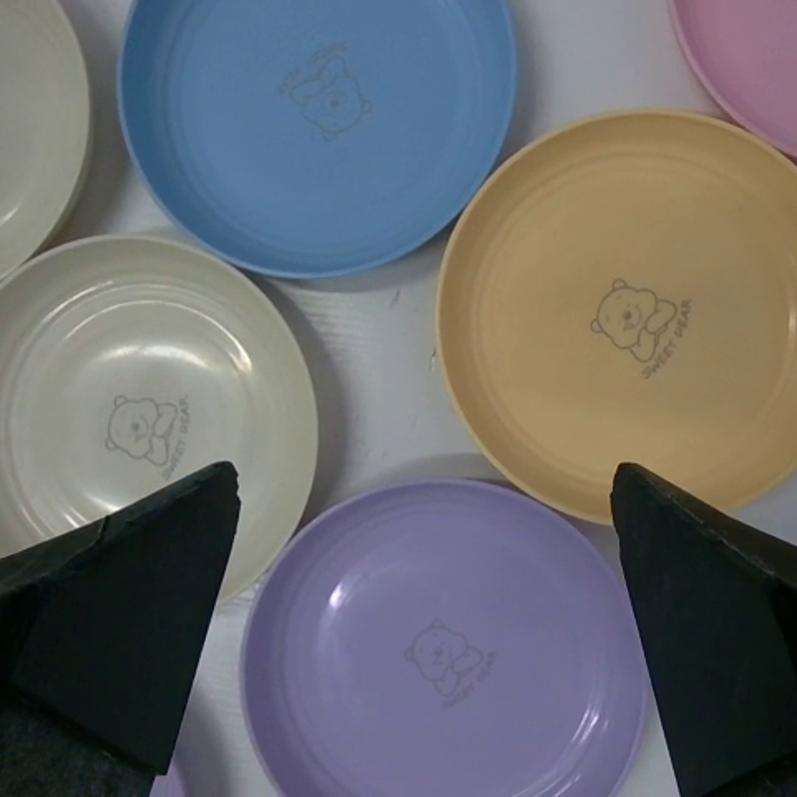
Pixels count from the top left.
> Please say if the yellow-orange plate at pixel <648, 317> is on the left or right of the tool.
Right
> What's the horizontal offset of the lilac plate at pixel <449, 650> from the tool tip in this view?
7 millimetres right
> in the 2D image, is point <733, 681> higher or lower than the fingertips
Lower
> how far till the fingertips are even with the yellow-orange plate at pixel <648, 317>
159 millimetres
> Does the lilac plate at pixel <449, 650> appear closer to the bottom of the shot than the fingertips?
Yes
